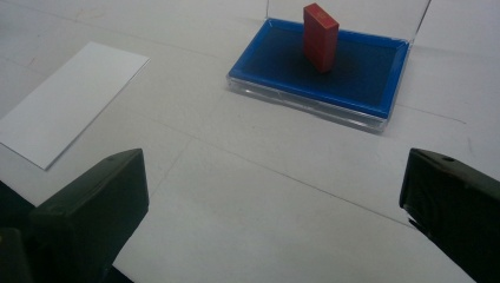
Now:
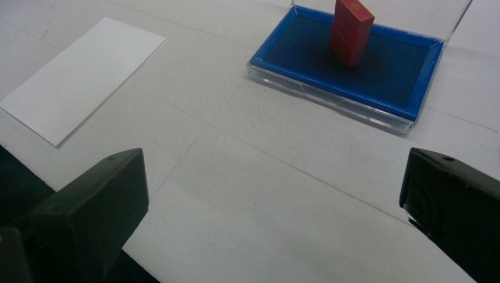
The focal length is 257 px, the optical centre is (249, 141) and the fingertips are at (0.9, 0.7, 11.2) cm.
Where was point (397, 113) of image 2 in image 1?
[371, 112]
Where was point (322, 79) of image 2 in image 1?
[298, 85]
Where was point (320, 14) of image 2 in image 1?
[292, 25]
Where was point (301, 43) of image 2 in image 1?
[276, 53]
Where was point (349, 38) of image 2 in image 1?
[319, 45]
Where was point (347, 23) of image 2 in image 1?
[315, 31]
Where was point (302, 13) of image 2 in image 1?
[276, 25]
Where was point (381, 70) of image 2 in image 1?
[353, 72]
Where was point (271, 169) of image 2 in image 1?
[255, 175]
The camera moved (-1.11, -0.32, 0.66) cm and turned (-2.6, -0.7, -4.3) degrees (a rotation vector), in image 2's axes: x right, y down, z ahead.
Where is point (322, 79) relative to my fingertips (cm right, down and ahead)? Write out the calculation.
Same point in image 1: (298, 85)
Lens distortion: small
With the camera's turn undone = (298, 85) rotated by (2.6, 0.7, 4.3) degrees = (306, 77)
Parallax in x = 306 − 322 = -16 px
Pixels from centre = 306 − 249 = 57 px
Depth = (focal length × move right − pixels from centre × move ahead) ÷ parallax = (257 × (-1.11) − 57 × 0.66) ÷ (-16) = (-285.27 − 37.62) ÷ (-16) = -322.89 ÷ (-16) = 20.2 cm
Right of the camera = (x − centre x) × depth ÷ focal length = (322 − 249) × 20.2 ÷ 257 = 5.7 cm
Down from the camera = (y − centre y) × depth ÷ focal length = (79 − 141) × 20.2 ÷ 257 = -4.9 cm
Offset = (right, down, depth) − fingertips = (5.7, -4.9, 20.2) − (0.9, 0.7, 11.2) = (4.8, -5.6, 9.0) cm
Between the fingers? no
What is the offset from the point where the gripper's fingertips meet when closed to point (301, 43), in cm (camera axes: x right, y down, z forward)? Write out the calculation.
Same point in image 1: (276, 53)
Lens distortion: small
With the camera's turn undone = (276, 53) rotated by (2.6, 0.7, 4.3) degrees = (287, 42)
Parallax in x = 287 − 301 = -14 px
Pixels from centre = 287 − 249 = 38 px
Depth = (focal length × move right − pixels from centre × move ahead) ÷ parallax = (257 × (-1.11) − 38 × 0.66) ÷ (-14) = (-285.27 − 25.08) ÷ (-14) = -310.35 ÷ (-14) = 22.2 cm
Right of the camera = (x − centre x) × depth ÷ focal length = (301 − 249) × 22.2 ÷ 257 = 4.5 cm
Down from the camera = (y − centre y) × depth ÷ focal length = (43 − 141) × 22.2 ÷ 257 = -8.5 cm
Offset = (right, down, depth) − fingertips = (4.5, -8.5, 22.2) − (0.9, 0.7, 11.2) = (3.6, -9.2, 11.0) cm
Between the fingers? no
